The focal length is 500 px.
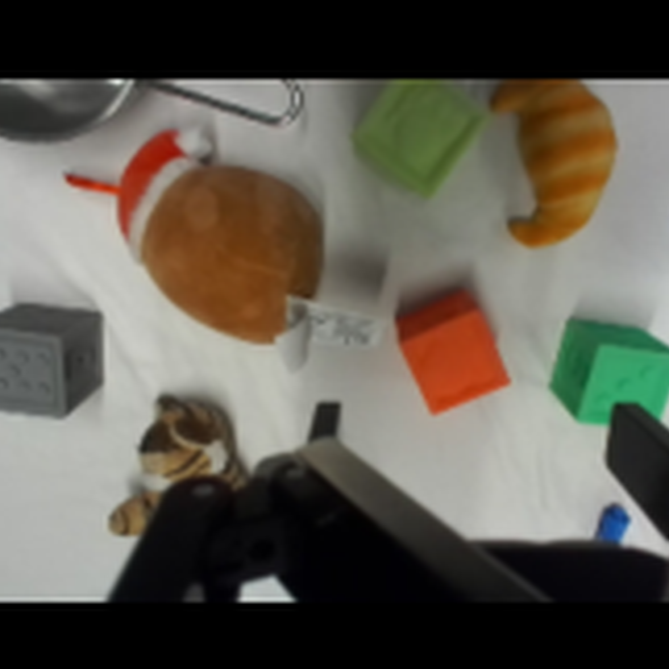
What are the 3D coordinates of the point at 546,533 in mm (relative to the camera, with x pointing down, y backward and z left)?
(169, -406, -178)

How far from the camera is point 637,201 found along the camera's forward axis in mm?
324

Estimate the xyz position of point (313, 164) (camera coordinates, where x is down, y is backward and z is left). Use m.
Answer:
(-0.110, -0.329, 0.013)

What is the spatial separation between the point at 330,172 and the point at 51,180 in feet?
0.586

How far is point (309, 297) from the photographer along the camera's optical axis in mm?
309

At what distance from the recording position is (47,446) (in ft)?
1.318

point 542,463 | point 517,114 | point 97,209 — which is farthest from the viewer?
point 542,463

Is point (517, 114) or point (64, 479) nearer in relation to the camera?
point (517, 114)

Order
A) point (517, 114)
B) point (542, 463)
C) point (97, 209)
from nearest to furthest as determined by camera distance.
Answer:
point (517, 114), point (97, 209), point (542, 463)

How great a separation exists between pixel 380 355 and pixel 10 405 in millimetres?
244

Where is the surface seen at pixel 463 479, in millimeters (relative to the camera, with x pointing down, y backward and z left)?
(117, -394, -104)

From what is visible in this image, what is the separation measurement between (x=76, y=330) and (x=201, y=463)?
0.120 meters

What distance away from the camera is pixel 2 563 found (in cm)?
43.7

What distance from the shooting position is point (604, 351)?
12.20 inches

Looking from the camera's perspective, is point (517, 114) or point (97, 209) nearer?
point (517, 114)

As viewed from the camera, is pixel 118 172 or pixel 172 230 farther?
pixel 118 172

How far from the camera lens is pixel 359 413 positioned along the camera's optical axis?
0.381 meters

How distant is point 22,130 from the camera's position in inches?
11.53

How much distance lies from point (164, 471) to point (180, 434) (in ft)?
0.089

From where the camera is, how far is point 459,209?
13.09 inches

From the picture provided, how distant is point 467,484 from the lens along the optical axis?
39.5cm

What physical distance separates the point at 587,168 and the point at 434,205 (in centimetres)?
9.6
